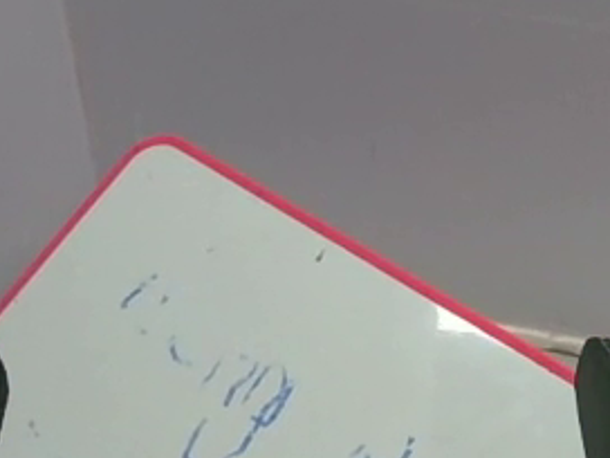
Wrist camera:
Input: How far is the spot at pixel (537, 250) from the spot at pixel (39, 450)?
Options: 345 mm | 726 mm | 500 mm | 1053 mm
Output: 345 mm
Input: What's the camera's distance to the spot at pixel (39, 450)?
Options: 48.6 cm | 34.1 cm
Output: 48.6 cm
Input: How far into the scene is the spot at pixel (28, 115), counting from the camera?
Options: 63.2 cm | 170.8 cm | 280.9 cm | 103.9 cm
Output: 63.2 cm
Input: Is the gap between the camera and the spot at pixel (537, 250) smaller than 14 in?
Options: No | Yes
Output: No
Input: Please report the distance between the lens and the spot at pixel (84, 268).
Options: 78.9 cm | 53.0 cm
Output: 53.0 cm
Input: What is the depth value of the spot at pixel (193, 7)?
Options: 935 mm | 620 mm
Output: 620 mm
